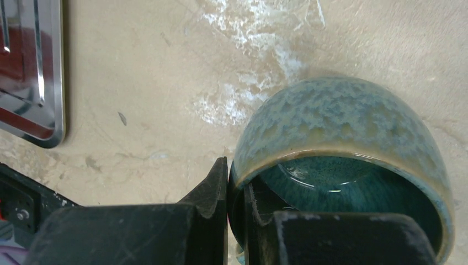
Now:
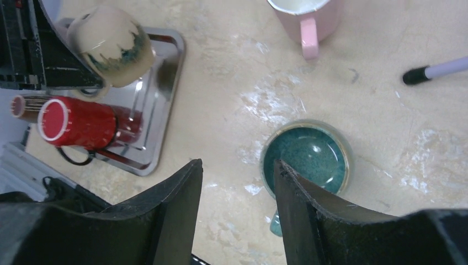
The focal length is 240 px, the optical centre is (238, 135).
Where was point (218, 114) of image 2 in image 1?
[154, 31]
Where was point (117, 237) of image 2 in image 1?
on the gripper
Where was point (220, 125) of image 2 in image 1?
[159, 54]
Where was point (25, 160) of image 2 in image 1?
out of view
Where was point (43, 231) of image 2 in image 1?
on the gripper
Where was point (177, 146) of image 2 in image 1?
[95, 91]
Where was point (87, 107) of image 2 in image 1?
out of view
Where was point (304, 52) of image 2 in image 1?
out of view
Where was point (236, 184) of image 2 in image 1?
[197, 156]
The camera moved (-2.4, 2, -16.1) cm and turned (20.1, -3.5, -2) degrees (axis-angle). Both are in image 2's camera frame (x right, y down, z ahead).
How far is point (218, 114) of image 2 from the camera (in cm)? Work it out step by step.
Match in image 1: (154, 31)
Lens distortion: small
Without the rotation = (154, 31) rotated by (-20.1, 3.5, 2) degrees = (178, 120)
Disparity in x = 178 - 218 = -40 px
Pixels from centre = 178 - 238 = -60 px
Depth = (focal length * move right - pixels from centre * move ahead) / disparity = (240 * (-2.4) - (-60) * (-16.1)) / (-40) = (-576 - 966) / (-40) = -1542 / (-40) = 38.5 cm
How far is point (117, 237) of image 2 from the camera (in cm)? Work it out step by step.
Match in image 1: it moves with the camera, so can't triangulate
Depth by eye: about 5.0 cm
